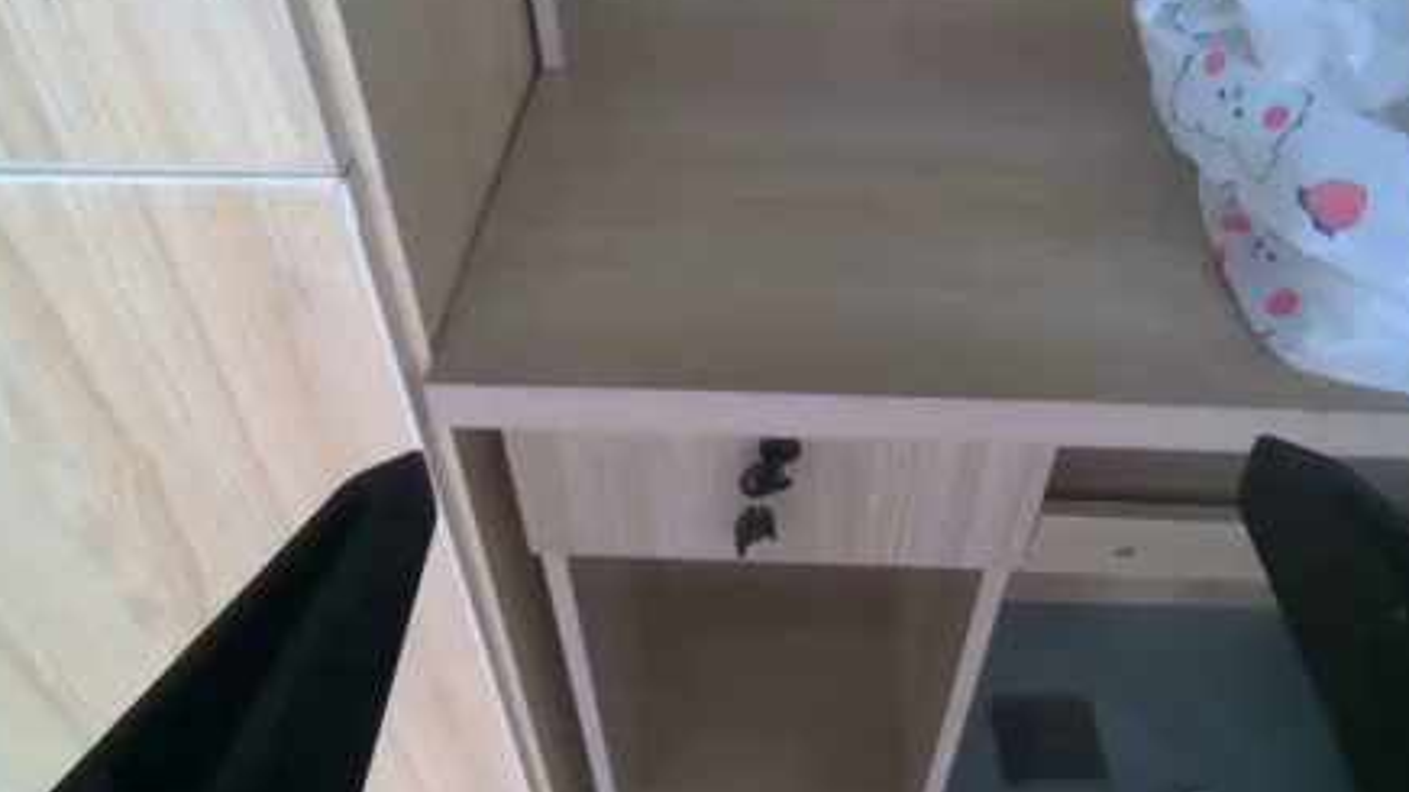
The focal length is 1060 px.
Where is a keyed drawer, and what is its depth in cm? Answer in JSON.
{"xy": [887, 505], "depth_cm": 58.5}
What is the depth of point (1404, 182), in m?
0.474
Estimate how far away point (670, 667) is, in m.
1.048
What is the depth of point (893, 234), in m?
0.594
